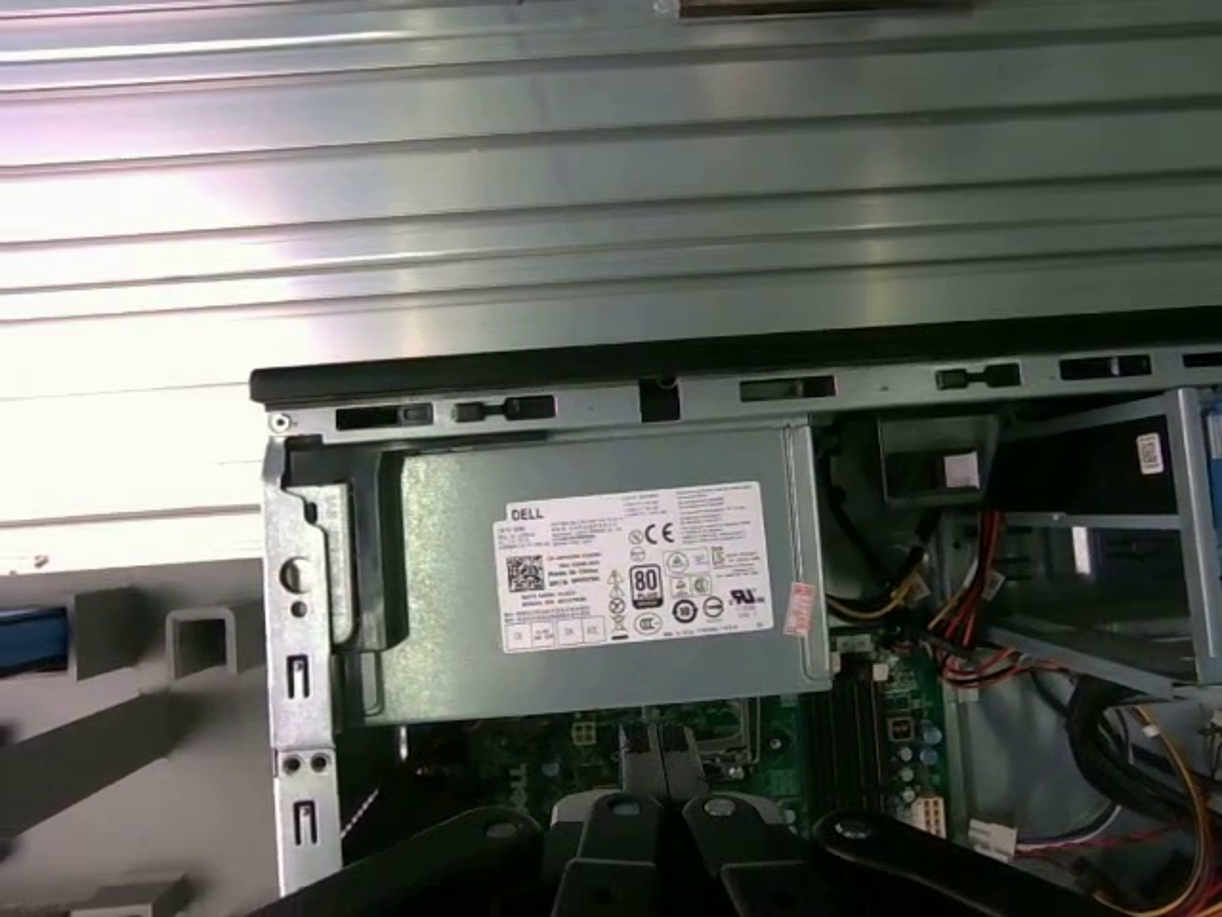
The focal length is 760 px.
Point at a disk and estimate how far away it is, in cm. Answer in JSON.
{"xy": [29, 619], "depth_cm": 30.6}
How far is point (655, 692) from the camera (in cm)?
21.4
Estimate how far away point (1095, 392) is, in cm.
21.4
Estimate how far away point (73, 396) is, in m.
0.375
